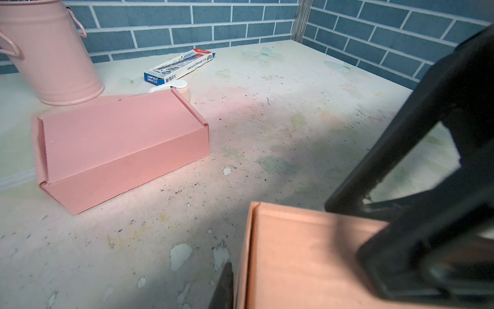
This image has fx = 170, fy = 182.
Should you shift left or right to be lined up with the cardboard at pixel <299, 268>?
To reach the cardboard at pixel <299, 268>, the hand has to go right.

In this picture, the pink box at pixel <108, 145> is left of the gripper or right?
The side of the gripper that the pink box at pixel <108, 145> is on is the left.

Estimate how much forward motion is left before the fingertips draw even with the pink box at pixel <108, 145>. Answer in cm. No need to be exact.
In the pointing direction, the distance still to close between the jaws and the pink box at pixel <108, 145> is 10 cm.

Say the depth of the cardboard at pixel <299, 268>. Answer in cm. No need to be exact.
The cardboard at pixel <299, 268> lies at roughly 6 cm from the camera.

